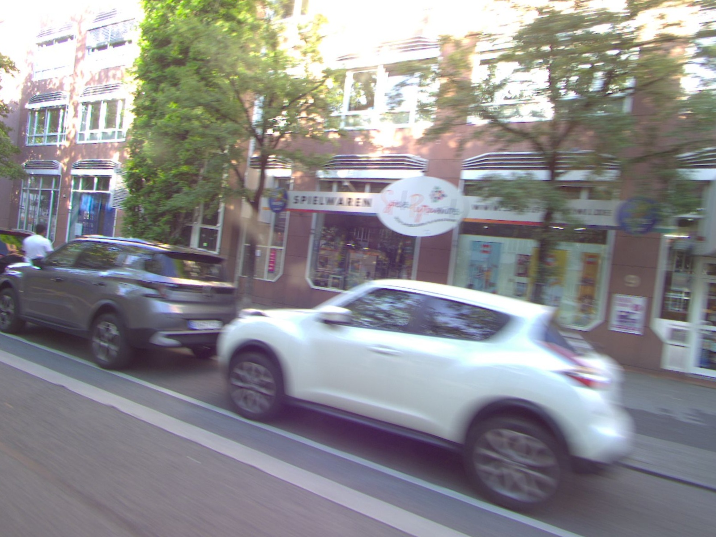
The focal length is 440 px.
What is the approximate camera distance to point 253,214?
41.9ft

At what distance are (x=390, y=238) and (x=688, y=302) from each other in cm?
1117

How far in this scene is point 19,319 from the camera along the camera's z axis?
663cm

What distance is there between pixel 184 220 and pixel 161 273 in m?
10.9

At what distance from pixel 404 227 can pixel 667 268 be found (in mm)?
6395

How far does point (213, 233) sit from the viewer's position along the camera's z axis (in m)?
15.9

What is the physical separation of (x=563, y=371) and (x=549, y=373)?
10cm

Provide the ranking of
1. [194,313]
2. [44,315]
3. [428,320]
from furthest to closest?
[44,315], [194,313], [428,320]

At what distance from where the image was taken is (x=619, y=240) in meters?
10.9

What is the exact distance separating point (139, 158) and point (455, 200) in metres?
12.0

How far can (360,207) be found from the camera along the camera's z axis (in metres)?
12.7

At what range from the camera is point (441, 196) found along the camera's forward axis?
11.5 m

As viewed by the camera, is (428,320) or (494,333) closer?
(494,333)

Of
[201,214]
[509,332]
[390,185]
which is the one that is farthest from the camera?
[201,214]

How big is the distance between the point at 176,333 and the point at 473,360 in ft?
12.2

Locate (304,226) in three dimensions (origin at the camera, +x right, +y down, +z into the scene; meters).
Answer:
(-1.88, -1.41, 15.35)

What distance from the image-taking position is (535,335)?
3.52 metres

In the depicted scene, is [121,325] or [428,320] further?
[121,325]

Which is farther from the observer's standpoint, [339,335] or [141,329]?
[141,329]

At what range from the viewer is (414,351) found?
3.72 meters

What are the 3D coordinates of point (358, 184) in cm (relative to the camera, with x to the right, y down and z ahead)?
(2, -281, 1535)

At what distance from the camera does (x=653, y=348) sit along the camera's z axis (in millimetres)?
10419

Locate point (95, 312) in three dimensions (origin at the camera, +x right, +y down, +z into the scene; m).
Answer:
(-3.41, 0.55, 5.69)
